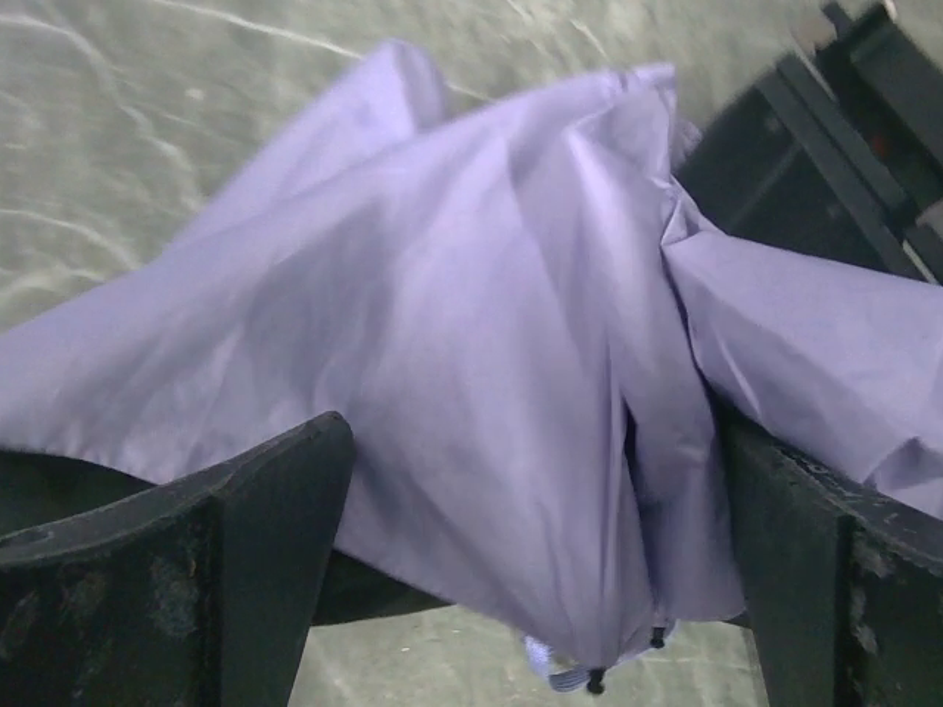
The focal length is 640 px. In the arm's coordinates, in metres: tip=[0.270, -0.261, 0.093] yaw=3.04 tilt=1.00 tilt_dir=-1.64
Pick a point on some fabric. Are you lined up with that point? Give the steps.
Fabric: pixel (464, 280)
Spot straight below the gripper: (535, 432)
Offset right in the picture ≈ -0.014 m
Offset up in the picture ≈ 0.033 m
Picture right, in the arm's axes = (cos(yaw), sin(yaw)) = (cos(3.04), sin(3.04)) = (-0.995, 0.101)
Picture up, in the arm's axes = (-sin(yaw), cos(yaw)) = (-0.101, -0.995)
Move = offset right × picture right + offset up × picture up = -0.014 × (-0.995, 0.101) + 0.033 × (-0.101, -0.995) = (0.011, -0.034) m
Goal = tip + move = (0.270, -0.261) + (0.011, -0.034) = (0.281, -0.295) m
Length of the move = √(0.011² + (-0.034)²) = 0.036 m
Lined up (within 0.02 m)? 0.036 ≥ 0.02, so no
